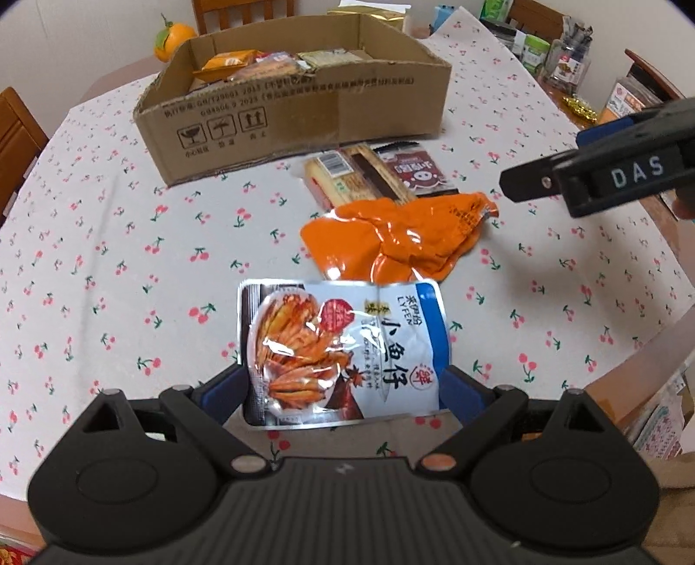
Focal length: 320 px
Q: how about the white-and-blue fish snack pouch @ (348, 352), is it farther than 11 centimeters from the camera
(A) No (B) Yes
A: B
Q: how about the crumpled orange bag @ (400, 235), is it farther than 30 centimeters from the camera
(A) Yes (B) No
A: B
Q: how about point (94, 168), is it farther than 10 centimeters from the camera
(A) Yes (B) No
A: A
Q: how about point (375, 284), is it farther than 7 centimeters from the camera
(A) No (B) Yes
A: B
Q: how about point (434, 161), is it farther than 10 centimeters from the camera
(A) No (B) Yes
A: B
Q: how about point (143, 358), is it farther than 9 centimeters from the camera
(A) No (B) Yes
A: B
